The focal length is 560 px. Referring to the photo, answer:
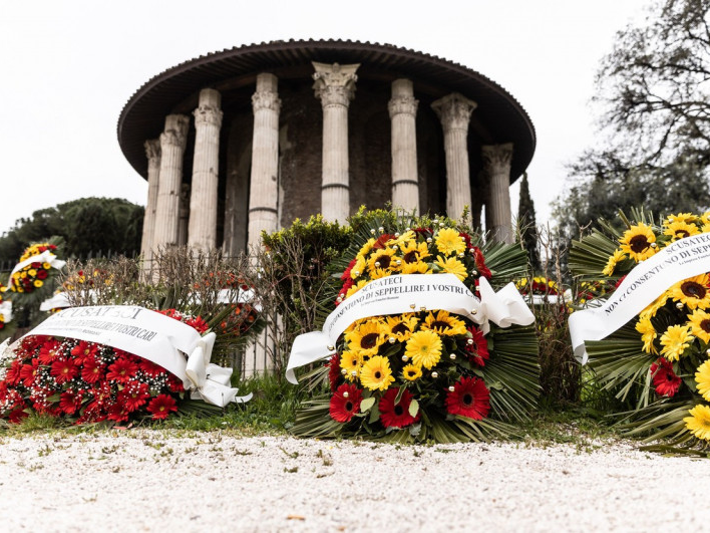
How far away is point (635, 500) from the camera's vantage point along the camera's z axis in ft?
6.67

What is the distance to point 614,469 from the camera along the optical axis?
2571 mm

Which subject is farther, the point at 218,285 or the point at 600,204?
the point at 600,204

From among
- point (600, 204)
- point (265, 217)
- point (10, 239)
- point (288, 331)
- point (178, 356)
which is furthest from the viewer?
point (10, 239)

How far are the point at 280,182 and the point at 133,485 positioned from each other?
1385 cm

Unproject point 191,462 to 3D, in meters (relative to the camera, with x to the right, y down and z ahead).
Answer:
(-0.83, 0.99, 2.89)

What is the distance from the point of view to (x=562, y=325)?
4.61 metres

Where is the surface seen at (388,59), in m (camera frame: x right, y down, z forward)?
(0.84, -5.12, 13.98)

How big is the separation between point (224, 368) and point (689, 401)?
11.3 ft

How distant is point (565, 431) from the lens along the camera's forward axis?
3707 mm

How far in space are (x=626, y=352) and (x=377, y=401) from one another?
65.2 inches

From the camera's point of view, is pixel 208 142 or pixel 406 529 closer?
pixel 406 529

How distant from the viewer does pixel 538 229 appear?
4723 mm

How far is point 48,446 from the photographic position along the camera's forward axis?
3431 millimetres

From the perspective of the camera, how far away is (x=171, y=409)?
4449mm

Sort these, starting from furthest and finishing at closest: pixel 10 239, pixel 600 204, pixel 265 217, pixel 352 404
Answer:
pixel 10 239
pixel 600 204
pixel 265 217
pixel 352 404

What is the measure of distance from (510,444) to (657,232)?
2007mm

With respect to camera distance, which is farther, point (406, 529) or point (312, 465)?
point (312, 465)

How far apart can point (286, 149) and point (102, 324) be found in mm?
12117

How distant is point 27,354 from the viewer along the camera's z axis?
486cm

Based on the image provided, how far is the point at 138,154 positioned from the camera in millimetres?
18749

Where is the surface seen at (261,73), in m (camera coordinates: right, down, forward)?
(-2.37, -4.87, 14.34)

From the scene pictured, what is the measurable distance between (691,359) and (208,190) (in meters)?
12.9
